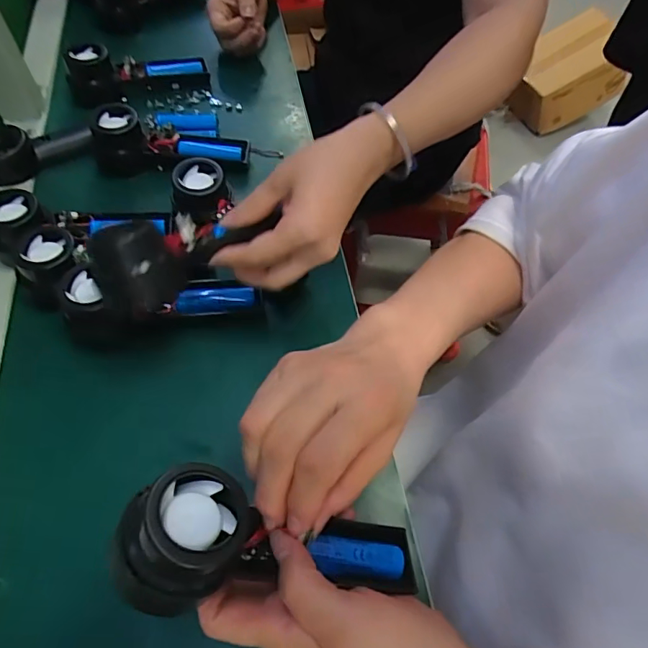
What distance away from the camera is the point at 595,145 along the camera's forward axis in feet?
1.06

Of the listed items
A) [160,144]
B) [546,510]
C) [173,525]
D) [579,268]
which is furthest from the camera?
[160,144]

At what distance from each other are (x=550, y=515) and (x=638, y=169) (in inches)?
8.02

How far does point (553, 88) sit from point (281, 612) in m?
1.77

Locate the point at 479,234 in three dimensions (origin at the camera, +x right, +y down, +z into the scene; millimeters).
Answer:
(125, -72, 398)

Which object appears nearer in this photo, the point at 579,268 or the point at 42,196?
the point at 579,268

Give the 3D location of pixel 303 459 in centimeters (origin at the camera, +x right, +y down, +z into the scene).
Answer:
(-0.9, 6.2, 22.6)

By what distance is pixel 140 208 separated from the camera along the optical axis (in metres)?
0.55

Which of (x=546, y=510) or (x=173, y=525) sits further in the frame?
(x=546, y=510)

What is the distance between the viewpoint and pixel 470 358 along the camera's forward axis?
0.51m

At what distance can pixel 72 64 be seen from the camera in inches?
22.08

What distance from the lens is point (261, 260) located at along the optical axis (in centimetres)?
34.0

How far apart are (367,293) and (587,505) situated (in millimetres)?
1146

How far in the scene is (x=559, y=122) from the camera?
1.73 meters

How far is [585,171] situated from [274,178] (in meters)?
0.21

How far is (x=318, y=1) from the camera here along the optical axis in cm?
192.1

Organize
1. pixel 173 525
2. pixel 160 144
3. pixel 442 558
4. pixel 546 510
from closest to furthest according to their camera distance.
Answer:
1. pixel 173 525
2. pixel 546 510
3. pixel 442 558
4. pixel 160 144

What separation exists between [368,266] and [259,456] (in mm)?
1181

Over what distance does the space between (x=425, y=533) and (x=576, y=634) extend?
17.2 centimetres

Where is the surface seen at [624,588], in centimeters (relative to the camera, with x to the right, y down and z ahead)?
(13.2, 11.6, 21.8)

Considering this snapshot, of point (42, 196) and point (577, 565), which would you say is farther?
point (42, 196)

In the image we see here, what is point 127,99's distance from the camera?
598 millimetres

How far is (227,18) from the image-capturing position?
2.038 ft
